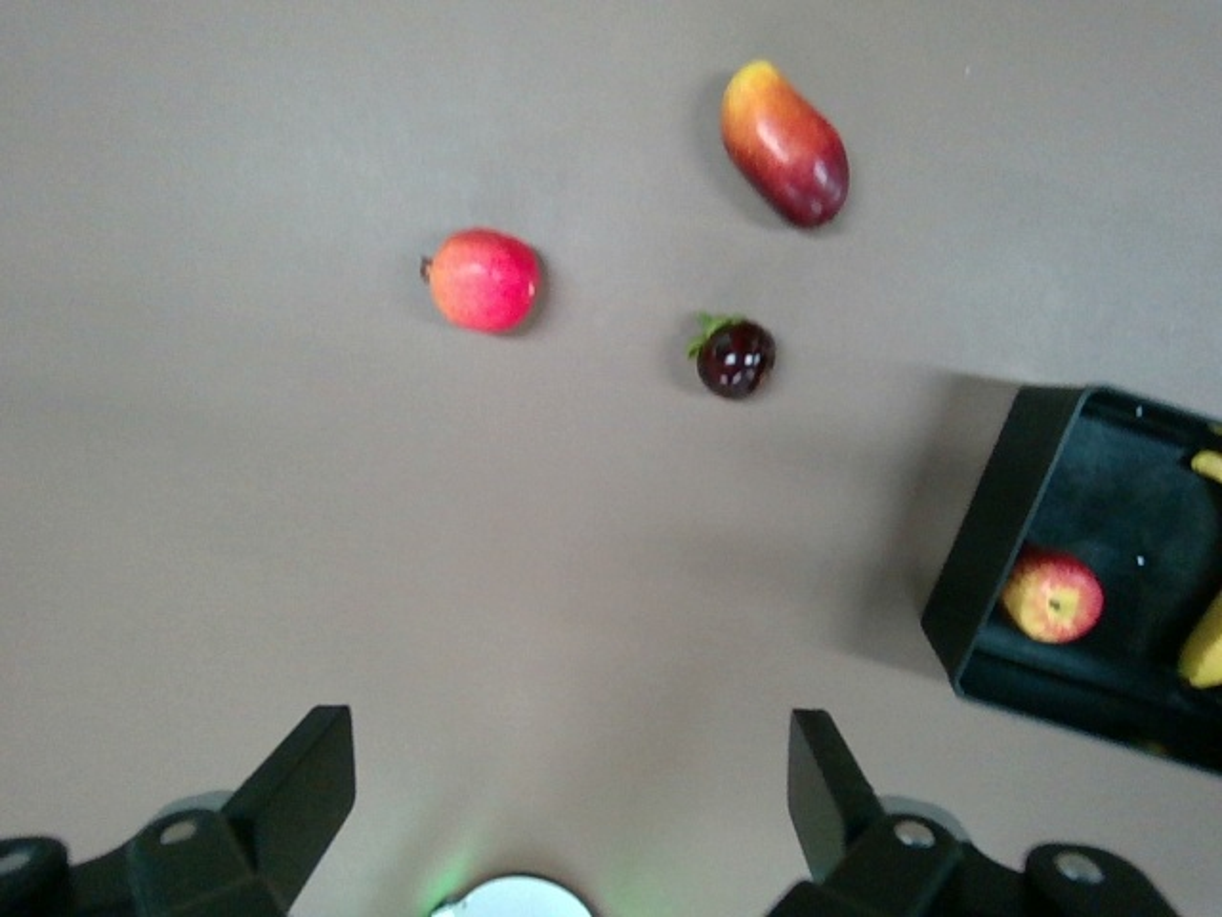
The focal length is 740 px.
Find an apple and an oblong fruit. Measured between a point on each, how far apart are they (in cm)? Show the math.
Apple: at (1054, 593), depth ≈ 55.5 cm
Oblong fruit: at (783, 144), depth ≈ 50.5 cm
Difference across the image ≈ 38.4 cm
Depth difference = 55.5 − 50.5 = 5.0 cm
Straight-line distance = √(difference across the image² + depth difference²) = √(38.4² + 5.0²) = 38.7 cm
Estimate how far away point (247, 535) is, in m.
0.65
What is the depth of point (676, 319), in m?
0.59
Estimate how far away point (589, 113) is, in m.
0.56
